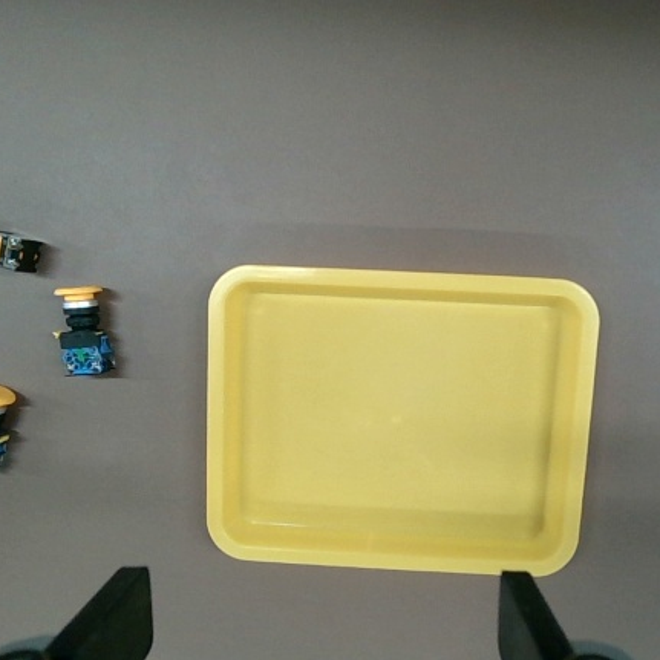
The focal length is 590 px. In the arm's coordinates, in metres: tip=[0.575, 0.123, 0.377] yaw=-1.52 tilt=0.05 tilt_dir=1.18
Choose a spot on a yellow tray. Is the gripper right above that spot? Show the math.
Yellow tray: pixel (400, 414)
Going straight down, the gripper lands at: (375, 396)
Offset right in the picture ≈ 0.022 m
Offset up in the picture ≈ -0.017 m
Picture right, in the arm's axes = (cos(yaw), sin(yaw)) = (cos(-1.52), sin(-1.52)) = (0.051, -0.999)
Picture up, in the arm's axes = (-sin(yaw), cos(yaw)) = (0.999, 0.051)
Move = offset right × picture right + offset up × picture up = 0.022 × (0.051, -0.999) + (-0.017) × (0.999, 0.051) = (-0.016, -0.023) m
Goal = tip + move = (0.575, 0.123) + (-0.016, -0.023) = (0.559, 0.100) m
Length of the move = √((-0.016)² + (-0.023)²) = 0.028 m
Lined up (within 0.02 m)? 0.028 ≥ 0.02, so no
